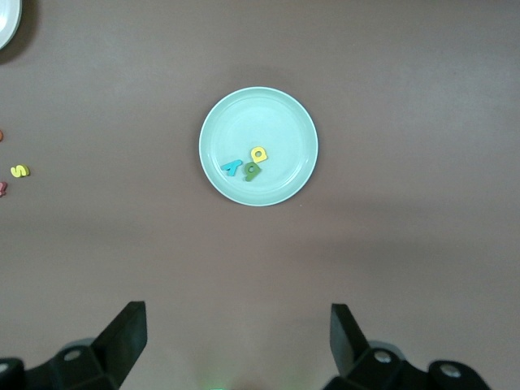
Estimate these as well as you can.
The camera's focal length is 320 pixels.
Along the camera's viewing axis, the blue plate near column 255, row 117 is 53.3 centimeters out.
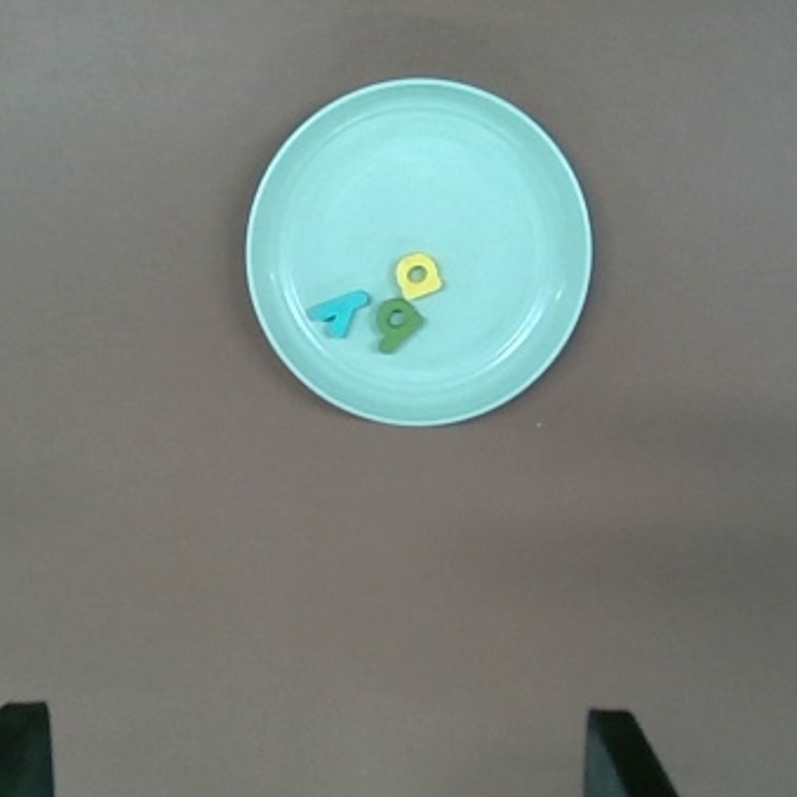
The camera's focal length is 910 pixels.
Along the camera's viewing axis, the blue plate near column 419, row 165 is 53.0 centimeters out.
